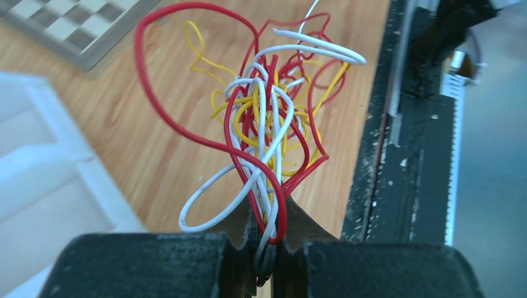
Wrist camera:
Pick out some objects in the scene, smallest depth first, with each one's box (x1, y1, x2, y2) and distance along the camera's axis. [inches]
- white plastic bin: [0, 72, 145, 298]; 13.2 in
- checkered calibration board: [0, 0, 159, 56]; 15.1 in

